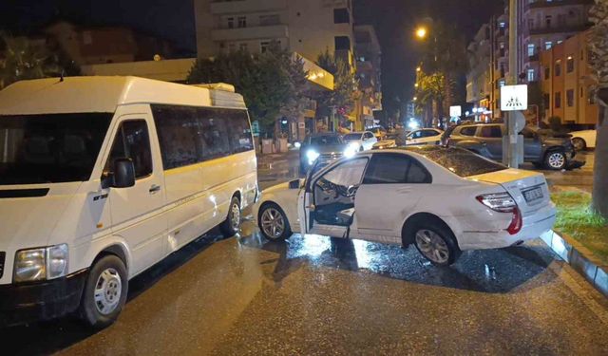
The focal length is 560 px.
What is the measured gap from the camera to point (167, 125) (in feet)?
24.6

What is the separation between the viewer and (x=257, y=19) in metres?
65.1

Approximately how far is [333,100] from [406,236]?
177 feet

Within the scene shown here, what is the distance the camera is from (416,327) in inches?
207

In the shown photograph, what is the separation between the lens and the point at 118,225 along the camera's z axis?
5.86 meters

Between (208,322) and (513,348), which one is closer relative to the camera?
(513,348)

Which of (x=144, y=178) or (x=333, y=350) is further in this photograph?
(x=144, y=178)

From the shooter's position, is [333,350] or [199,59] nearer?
[333,350]

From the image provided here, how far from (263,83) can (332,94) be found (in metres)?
23.2

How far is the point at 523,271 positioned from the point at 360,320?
8.65 feet

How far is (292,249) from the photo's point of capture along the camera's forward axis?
343 inches

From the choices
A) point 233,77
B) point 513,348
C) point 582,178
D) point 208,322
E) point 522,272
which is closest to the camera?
point 513,348

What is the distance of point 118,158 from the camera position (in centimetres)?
595

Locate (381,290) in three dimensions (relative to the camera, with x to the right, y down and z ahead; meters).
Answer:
(0.89, 1.29, 6.46)

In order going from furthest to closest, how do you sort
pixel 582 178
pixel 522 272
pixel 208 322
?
pixel 582 178 > pixel 522 272 > pixel 208 322

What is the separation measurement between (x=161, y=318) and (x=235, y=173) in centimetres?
474

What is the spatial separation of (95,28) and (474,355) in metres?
64.7

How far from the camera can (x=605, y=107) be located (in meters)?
9.08

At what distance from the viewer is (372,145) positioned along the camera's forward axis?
29094 millimetres

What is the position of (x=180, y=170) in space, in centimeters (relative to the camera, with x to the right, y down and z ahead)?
(-168, -10, 759)

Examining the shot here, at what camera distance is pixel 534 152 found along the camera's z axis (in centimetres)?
1945

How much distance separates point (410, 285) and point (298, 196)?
2.53 m

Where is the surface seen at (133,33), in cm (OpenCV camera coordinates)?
(-1900, -1609, 6256)
